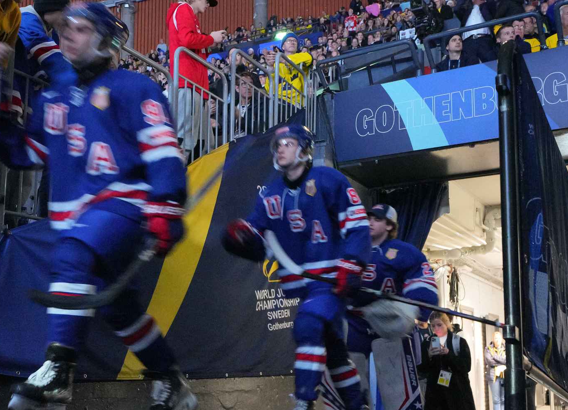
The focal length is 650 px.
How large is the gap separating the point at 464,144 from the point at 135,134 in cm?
547

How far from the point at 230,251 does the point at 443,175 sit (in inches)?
218

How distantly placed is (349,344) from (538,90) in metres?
4.03

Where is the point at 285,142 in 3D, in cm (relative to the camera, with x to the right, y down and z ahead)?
(1, -33, 350)

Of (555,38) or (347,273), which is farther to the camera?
(555,38)

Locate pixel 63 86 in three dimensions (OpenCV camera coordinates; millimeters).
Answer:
(-890, -479, 2581)

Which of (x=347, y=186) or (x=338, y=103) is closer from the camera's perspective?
(x=347, y=186)

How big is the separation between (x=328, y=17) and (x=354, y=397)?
15.8 meters

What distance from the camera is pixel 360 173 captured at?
826 cm

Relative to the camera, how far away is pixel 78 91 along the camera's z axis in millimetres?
2485

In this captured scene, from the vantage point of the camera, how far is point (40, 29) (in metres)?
3.66

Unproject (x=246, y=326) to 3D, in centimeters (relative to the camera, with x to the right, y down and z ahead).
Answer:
(-24, 77, 412)

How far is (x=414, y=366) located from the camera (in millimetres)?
4503

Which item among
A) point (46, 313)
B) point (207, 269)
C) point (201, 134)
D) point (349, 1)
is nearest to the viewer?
point (46, 313)

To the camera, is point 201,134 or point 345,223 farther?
point 201,134

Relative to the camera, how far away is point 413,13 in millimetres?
13982

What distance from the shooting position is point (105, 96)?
2.43 m

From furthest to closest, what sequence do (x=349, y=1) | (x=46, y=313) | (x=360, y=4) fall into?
1. (x=349, y=1)
2. (x=360, y=4)
3. (x=46, y=313)

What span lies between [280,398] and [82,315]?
2.79 metres

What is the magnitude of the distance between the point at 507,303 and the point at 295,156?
6.57ft

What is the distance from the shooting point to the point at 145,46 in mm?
21869

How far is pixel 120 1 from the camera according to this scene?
22375mm

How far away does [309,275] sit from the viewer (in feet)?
9.31
